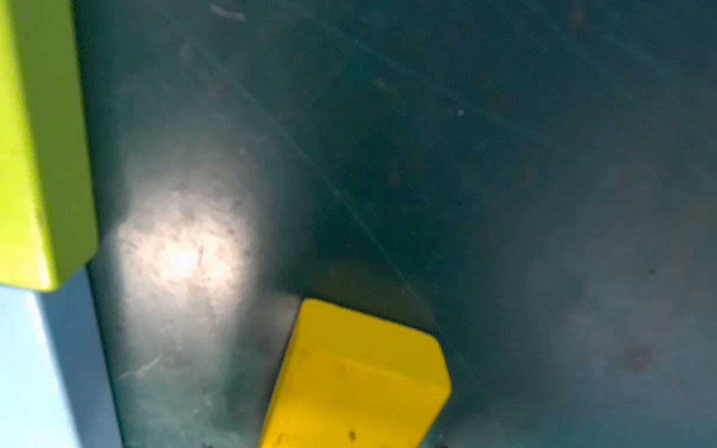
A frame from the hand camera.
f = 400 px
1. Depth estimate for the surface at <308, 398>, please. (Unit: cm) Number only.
7.4
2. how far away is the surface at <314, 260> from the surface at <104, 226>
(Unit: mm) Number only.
43
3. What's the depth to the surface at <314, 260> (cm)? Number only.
7.9
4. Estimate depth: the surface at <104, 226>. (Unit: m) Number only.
0.075
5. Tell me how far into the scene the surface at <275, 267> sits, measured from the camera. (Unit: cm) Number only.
7.9
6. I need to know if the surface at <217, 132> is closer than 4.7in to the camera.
Yes
